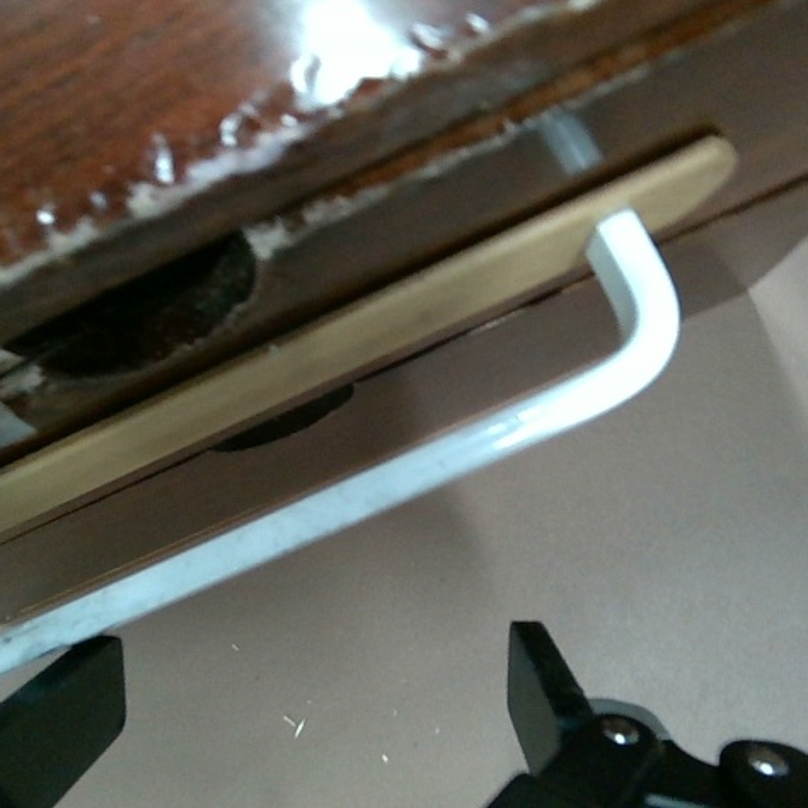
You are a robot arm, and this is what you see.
how far left right up down to get on the handle at pixel 319,503
(Unit: metres) No need to be exact.
Approximately 0.00 m right and 0.05 m up.

For alignment with the drawer at pixel 319,352, how should the TCP move sideways and vertically in the tool frame? (Unit: metres) No need to be exact.
0.00 m right and 0.08 m up.

